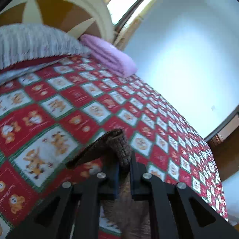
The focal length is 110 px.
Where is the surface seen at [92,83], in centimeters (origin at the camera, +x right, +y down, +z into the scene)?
(-11.6, -15.2, 45.4)

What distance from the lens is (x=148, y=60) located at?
65.65 inches

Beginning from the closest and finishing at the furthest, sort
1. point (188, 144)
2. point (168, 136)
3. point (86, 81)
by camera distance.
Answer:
point (86, 81) → point (168, 136) → point (188, 144)

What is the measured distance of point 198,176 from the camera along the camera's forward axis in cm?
43.2

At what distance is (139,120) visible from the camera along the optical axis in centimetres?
46.5

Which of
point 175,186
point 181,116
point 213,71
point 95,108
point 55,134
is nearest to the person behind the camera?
point 175,186

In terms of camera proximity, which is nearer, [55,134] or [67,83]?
[55,134]

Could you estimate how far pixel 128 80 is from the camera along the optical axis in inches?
31.64

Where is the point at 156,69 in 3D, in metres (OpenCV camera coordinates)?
(0.627, -0.860, 1.706)

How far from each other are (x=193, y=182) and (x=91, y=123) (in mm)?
510

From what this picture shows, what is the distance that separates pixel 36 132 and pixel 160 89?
196.5 centimetres

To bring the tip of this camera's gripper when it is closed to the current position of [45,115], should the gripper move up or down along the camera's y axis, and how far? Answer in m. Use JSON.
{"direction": "up", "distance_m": 0.053}

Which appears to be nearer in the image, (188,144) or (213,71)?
(188,144)

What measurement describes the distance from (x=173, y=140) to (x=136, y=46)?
5.611 feet

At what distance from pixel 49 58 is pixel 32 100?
0.240 m

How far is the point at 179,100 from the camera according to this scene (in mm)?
1824

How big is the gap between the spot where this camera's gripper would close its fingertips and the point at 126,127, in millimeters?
251

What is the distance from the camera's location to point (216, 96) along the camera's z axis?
152.9cm

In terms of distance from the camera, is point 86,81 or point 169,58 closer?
point 86,81

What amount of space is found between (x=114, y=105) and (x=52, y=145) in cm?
29.1

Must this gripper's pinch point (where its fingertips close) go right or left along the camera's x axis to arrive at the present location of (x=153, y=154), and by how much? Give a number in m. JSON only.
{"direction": "right", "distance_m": 0.112}

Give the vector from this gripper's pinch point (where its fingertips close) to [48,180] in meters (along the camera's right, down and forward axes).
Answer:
(-0.129, 0.061, 0.013)

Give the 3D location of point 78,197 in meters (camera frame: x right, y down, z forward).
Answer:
(-0.028, 0.052, 0.058)

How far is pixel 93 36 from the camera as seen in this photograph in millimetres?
719

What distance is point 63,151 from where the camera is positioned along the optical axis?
0.661 ft

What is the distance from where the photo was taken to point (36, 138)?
179 millimetres

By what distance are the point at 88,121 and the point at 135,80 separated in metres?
0.762
